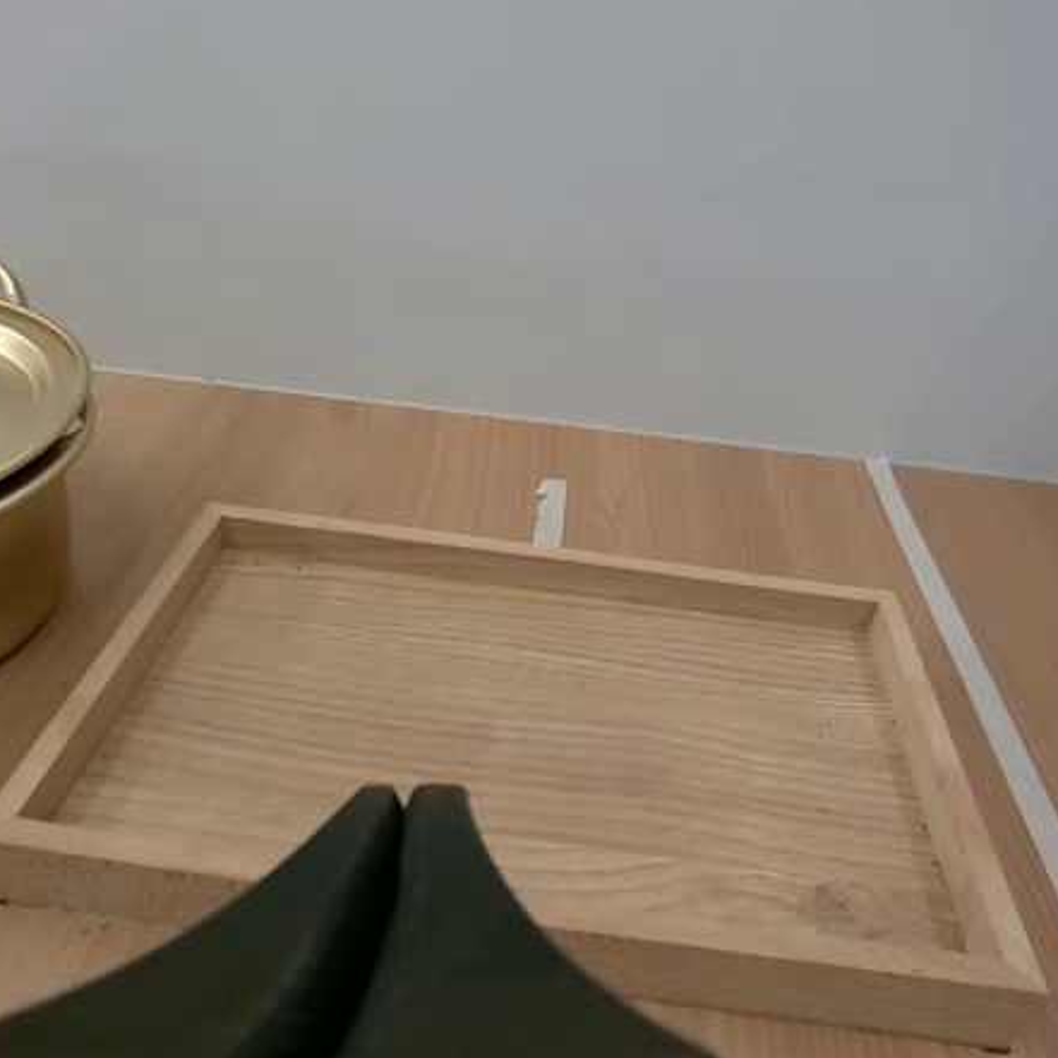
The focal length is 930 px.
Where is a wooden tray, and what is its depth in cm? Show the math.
Pixel: (708, 764)
Edge pixels: (68, 700), (983, 825)
Size in the image = sqrt((983 - 68)^2 + (825 - 700)^2) = 923 px
Physical size: about 25.9 cm
Depth = focal length * physical size / size in the image = 930 * 25.9 / 923 = 26.1 cm
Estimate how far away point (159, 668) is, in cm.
30.0
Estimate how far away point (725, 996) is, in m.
0.225
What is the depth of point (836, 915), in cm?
24.6
